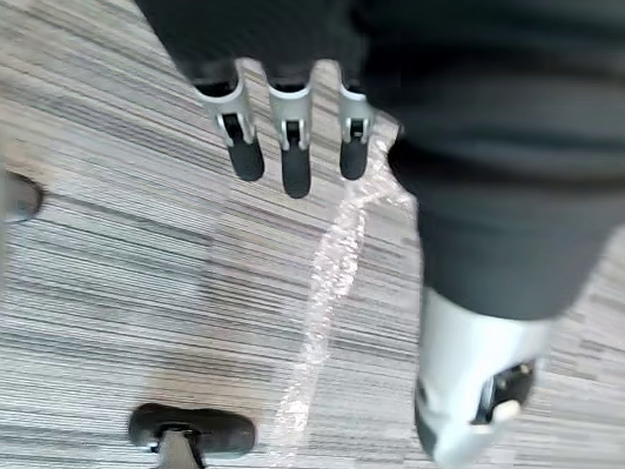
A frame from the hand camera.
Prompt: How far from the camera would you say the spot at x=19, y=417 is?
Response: 18.1 in

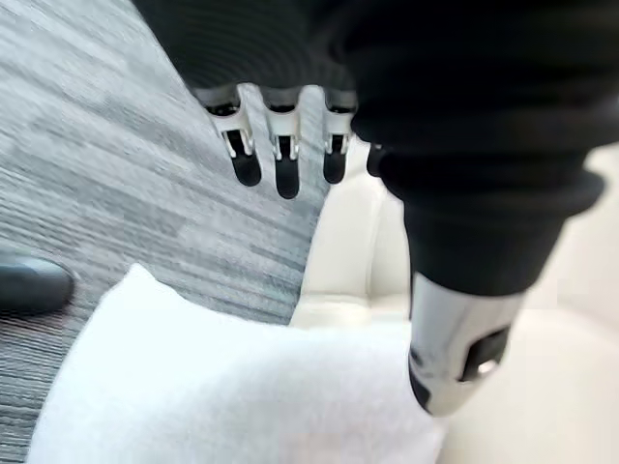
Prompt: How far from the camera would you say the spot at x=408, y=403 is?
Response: 5.6 in

